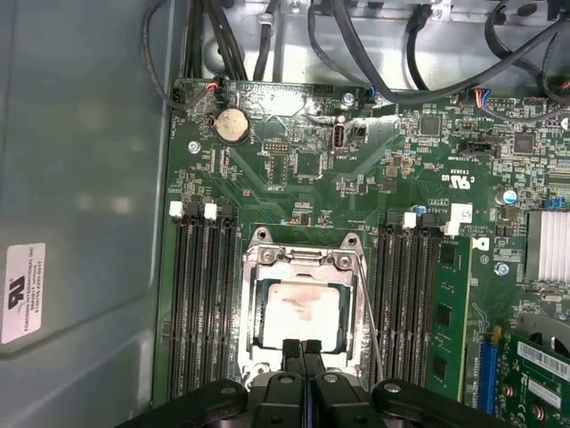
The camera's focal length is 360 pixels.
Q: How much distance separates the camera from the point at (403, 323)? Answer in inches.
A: 8.4 inches
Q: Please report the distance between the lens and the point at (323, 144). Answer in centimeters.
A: 22.0 centimeters
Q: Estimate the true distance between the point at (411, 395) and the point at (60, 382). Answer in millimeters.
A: 128 millimeters
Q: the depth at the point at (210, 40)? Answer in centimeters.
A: 23.8 centimeters
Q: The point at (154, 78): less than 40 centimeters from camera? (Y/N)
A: Y
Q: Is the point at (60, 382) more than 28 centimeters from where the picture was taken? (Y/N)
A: N
